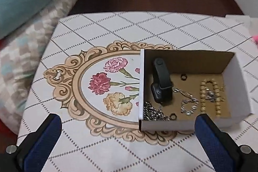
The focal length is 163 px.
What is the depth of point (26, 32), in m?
0.387
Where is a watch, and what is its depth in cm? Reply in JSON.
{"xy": [161, 83], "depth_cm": 25.2}
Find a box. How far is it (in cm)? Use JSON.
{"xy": [240, 83], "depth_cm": 23.1}
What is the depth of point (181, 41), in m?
0.361
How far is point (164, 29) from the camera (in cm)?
38.6
